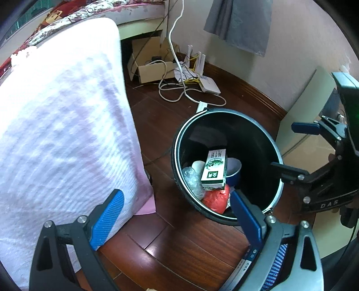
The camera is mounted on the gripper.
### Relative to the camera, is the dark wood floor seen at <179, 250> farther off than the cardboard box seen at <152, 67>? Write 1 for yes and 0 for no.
0

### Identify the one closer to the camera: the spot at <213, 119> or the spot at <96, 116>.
spot at <96, 116>

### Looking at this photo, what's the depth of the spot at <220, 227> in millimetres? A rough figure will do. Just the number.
385

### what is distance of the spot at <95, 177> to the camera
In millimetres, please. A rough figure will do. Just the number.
130

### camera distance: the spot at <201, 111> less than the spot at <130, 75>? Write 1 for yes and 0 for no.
1

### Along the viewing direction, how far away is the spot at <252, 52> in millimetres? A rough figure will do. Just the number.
373

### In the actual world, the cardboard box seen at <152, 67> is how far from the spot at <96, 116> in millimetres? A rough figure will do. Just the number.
677

